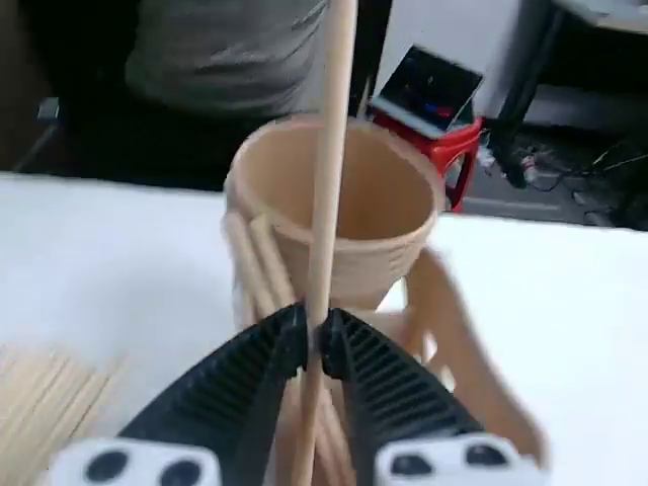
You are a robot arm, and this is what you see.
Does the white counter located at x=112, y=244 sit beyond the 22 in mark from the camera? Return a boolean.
False
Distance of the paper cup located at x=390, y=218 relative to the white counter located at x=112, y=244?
10 in.
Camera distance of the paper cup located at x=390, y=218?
8 in.
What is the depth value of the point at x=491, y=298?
15 in.
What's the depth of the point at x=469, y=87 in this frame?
47 in.
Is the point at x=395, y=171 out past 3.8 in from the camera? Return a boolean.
True
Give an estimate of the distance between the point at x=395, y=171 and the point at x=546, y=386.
9 in.
